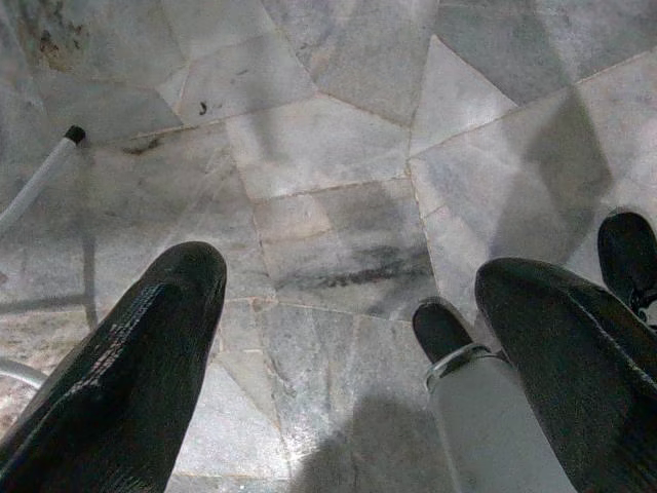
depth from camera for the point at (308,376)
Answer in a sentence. From where the picture was taken, the point at (308,376) is about 67.8 centimeters away.
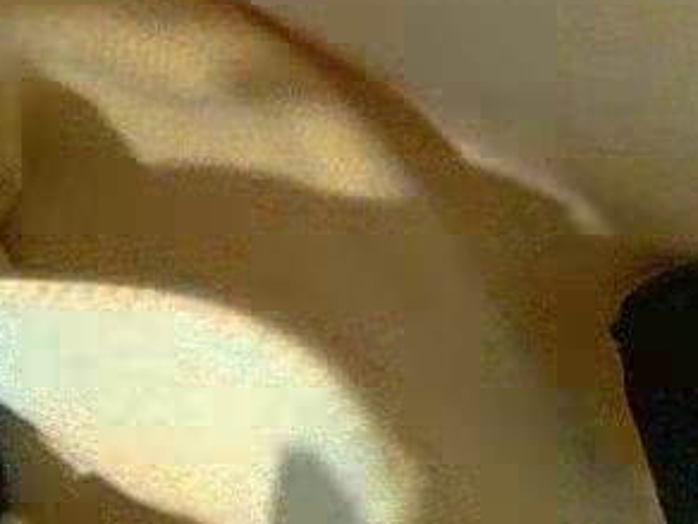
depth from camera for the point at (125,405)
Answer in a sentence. From where the picture was taken, the point at (125,405) is about 6.9 centimeters away.
